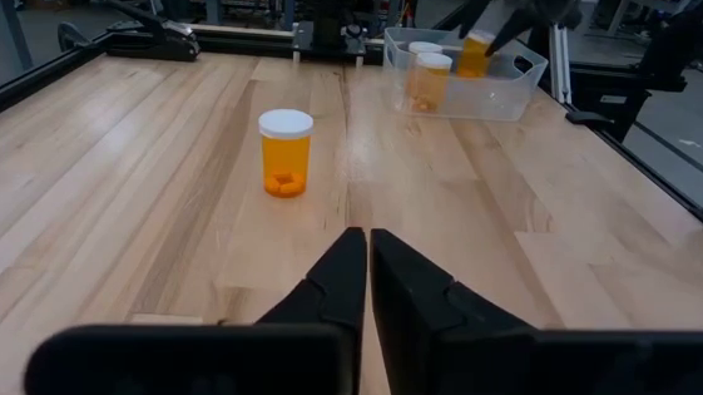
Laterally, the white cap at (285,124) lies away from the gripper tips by 5.4 centimetres to the left.
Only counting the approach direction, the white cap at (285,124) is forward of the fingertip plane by 23.9 centimetres.
